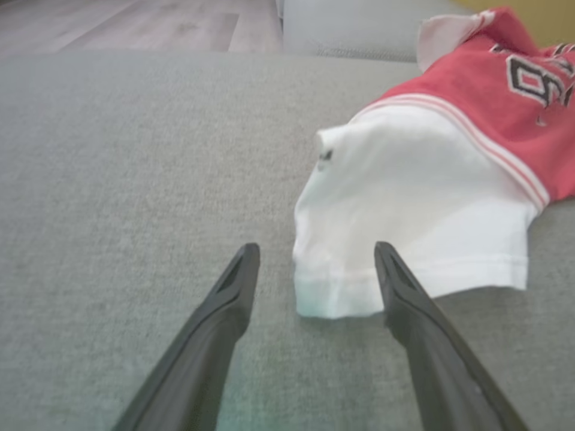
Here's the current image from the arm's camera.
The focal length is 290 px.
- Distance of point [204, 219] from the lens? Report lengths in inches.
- About 5.7 inches.
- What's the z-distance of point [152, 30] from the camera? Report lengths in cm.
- About 163.2 centimeters.
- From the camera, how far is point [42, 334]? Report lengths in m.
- About 0.110 meters.
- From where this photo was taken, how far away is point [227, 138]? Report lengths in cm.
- About 19.3 centimeters.
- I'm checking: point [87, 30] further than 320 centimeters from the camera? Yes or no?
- No.
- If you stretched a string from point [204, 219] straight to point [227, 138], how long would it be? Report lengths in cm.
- About 7.0 centimeters.
